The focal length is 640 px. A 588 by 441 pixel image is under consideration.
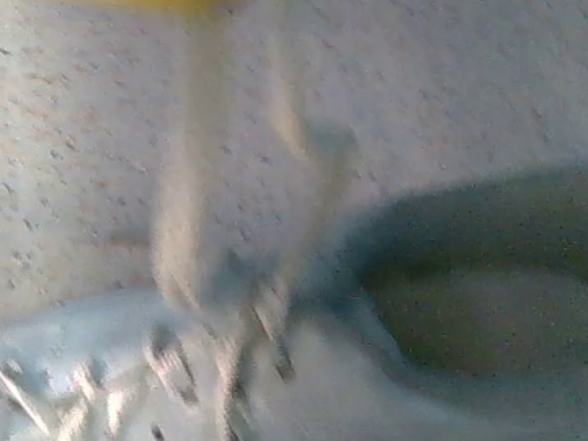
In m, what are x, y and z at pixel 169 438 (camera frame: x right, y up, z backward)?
(-0.031, -0.054, -0.153)

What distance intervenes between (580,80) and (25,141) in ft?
0.866

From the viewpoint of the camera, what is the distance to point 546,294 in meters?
0.259

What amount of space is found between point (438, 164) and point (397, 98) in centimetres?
4.0

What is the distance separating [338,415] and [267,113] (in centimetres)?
19.1

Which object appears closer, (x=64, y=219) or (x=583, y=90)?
(x=64, y=219)

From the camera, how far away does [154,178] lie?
0.957 feet

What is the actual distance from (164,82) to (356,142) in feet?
0.332

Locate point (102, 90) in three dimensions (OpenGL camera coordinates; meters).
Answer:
(-0.096, 0.065, -0.317)

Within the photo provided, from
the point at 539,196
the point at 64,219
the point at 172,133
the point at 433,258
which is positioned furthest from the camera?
the point at 172,133

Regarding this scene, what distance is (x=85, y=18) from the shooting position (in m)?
0.342

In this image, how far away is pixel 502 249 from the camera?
19.3 centimetres

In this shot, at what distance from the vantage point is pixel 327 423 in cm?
14.4

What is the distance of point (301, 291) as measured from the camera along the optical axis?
0.149 meters

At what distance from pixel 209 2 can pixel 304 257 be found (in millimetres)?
91

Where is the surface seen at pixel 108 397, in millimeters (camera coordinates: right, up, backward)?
(-47, -45, -156)

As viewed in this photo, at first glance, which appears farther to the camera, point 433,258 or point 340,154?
point 340,154

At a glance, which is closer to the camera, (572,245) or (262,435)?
(262,435)

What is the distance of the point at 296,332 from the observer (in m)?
0.140

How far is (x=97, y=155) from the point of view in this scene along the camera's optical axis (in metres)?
0.299

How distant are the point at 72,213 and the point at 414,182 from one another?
0.153 metres

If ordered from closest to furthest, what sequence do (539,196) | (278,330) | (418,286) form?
(278,330) < (539,196) < (418,286)

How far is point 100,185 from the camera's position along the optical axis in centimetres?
29.1
